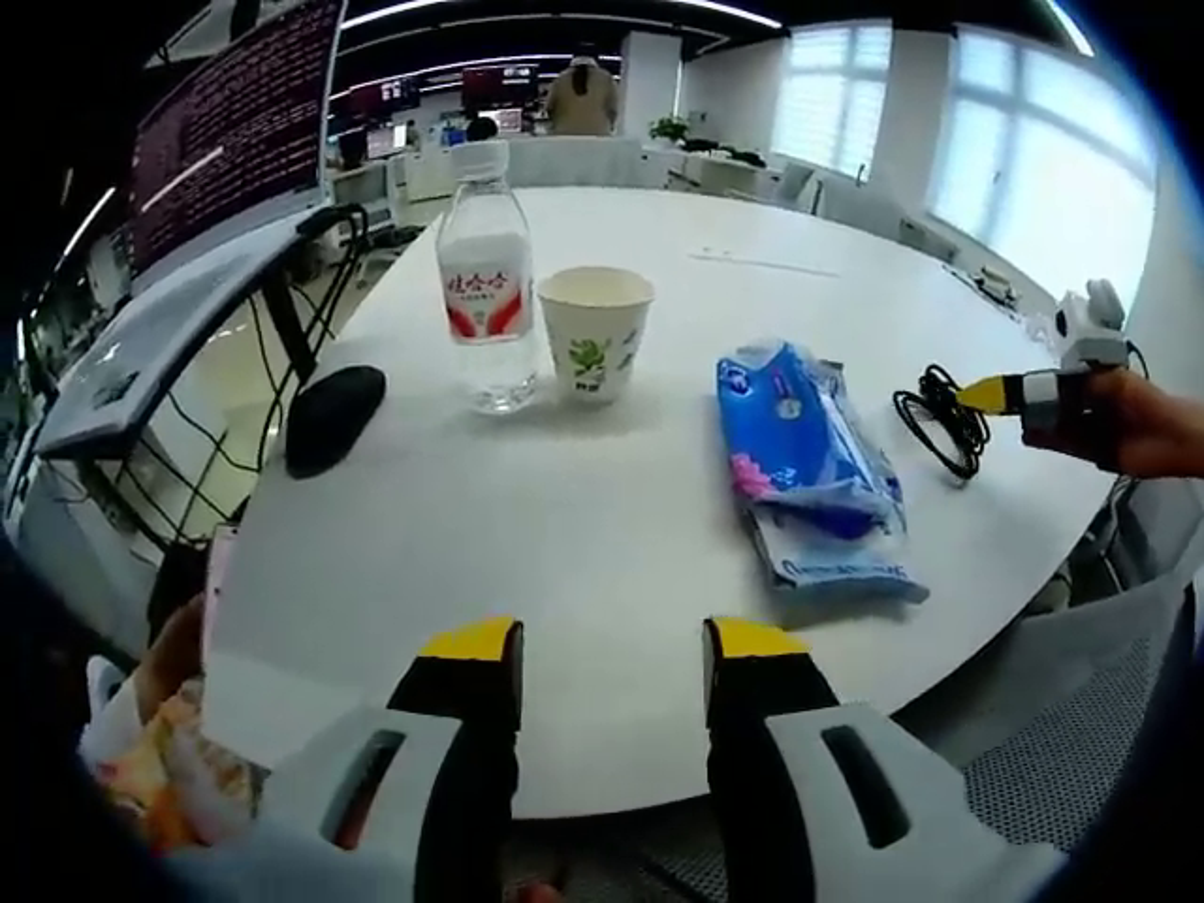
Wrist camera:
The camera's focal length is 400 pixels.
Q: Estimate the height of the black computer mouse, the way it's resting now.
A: I'd say 0.031 meters.
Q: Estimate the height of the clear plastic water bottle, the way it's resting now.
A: It's 0.167 meters tall.
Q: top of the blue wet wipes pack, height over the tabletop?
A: It reaches 0.047 meters.
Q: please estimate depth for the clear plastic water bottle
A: The clear plastic water bottle sits about 0.178 meters away.
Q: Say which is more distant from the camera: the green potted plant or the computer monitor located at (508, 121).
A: The farther one is the green potted plant.
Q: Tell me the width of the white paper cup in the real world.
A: It's about 0.057 meters across.
